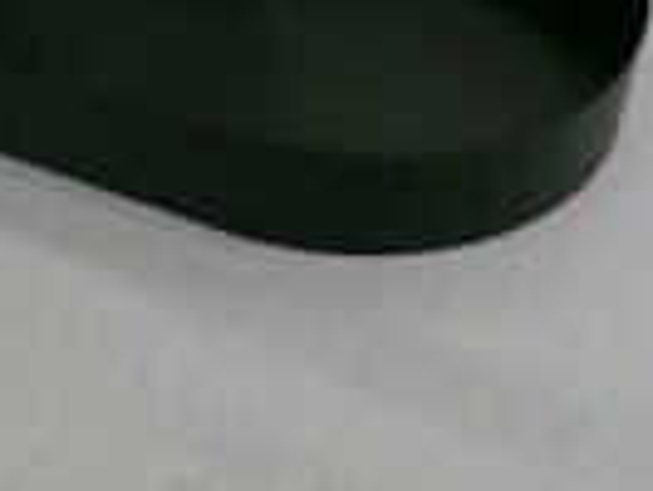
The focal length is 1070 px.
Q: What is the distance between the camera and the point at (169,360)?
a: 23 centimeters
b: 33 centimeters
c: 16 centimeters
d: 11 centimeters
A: a
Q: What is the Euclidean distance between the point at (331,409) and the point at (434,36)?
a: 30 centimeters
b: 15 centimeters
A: b
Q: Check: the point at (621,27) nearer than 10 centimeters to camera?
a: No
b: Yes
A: a
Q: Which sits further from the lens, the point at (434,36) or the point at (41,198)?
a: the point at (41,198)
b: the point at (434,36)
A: b
